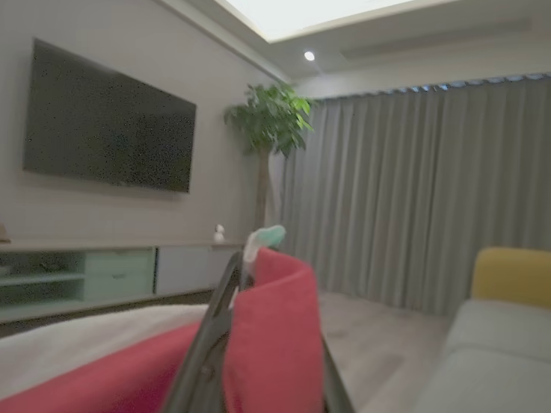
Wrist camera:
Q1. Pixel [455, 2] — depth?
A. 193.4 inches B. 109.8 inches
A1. B

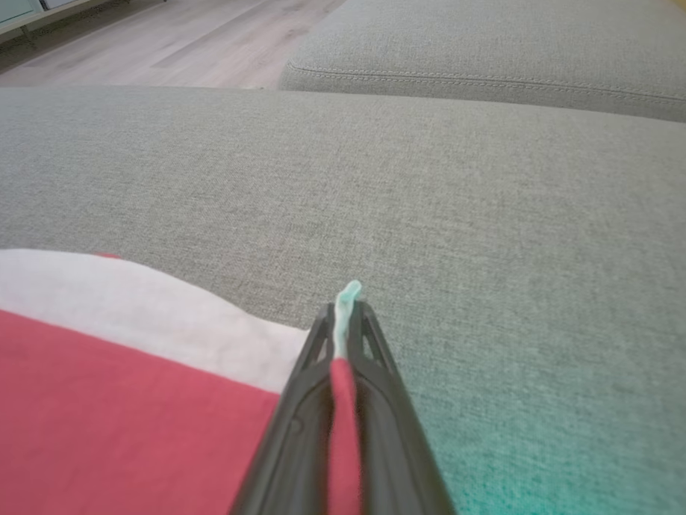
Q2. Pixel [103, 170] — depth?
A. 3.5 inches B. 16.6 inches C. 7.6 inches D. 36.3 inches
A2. C

